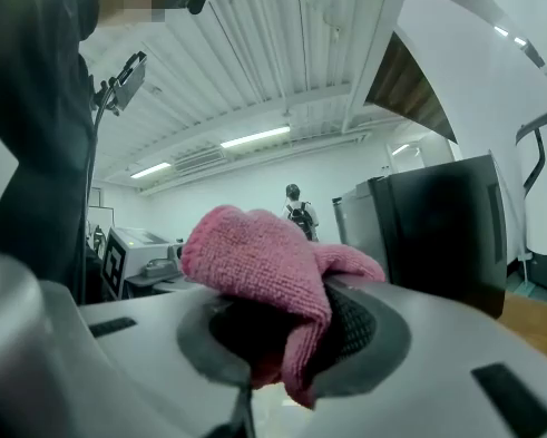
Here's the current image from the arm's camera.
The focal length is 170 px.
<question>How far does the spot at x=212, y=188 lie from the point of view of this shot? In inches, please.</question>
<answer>About 160.6 in</answer>
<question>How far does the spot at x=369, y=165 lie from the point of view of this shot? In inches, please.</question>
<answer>About 134.3 in</answer>
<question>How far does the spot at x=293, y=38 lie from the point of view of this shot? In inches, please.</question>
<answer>About 44.7 in</answer>
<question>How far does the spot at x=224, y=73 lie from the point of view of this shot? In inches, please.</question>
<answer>About 60.0 in</answer>
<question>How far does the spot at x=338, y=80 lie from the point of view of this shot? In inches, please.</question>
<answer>About 71.9 in</answer>
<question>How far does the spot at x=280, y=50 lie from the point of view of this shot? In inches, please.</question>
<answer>About 51.1 in</answer>
